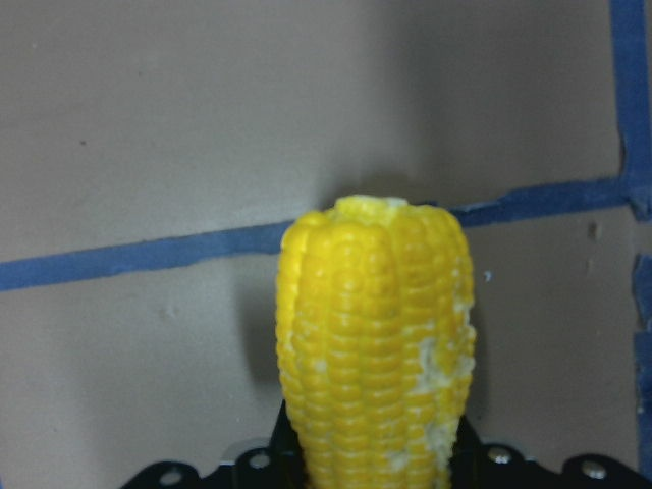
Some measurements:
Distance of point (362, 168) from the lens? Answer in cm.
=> roughly 15.1 cm
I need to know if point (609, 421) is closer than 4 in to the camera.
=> no
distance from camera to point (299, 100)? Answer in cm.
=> roughly 14.9 cm
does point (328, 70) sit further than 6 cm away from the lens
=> yes
